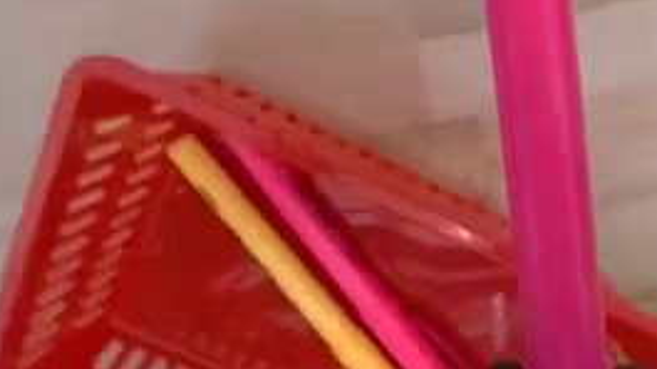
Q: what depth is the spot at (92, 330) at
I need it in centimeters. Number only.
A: 25.0
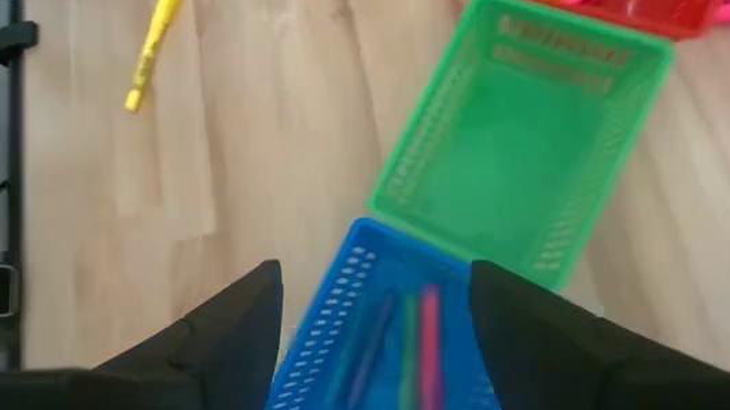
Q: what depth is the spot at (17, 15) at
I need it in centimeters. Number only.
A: 44.1
